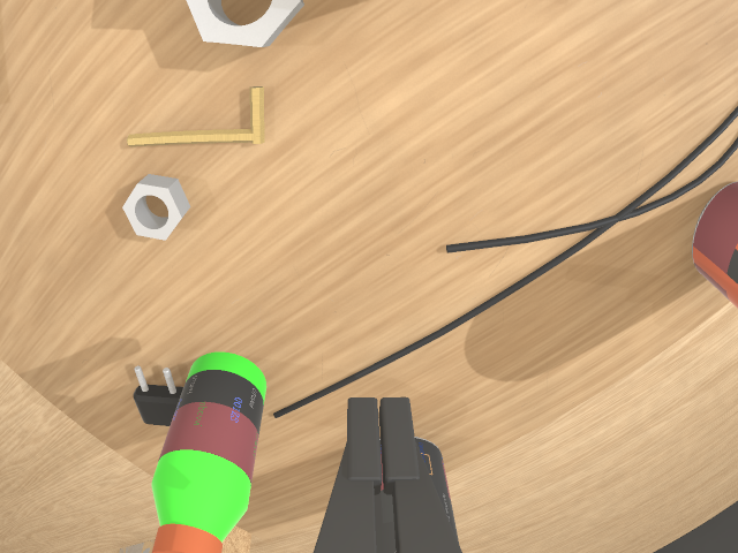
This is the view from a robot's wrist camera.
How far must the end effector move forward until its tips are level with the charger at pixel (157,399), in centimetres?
approx. 8.3 centimetres

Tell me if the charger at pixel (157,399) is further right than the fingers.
no

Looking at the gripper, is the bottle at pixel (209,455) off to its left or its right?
left

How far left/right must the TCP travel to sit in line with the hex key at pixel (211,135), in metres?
0.066 metres to the left

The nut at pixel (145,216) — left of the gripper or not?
yes

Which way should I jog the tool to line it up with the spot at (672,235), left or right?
right

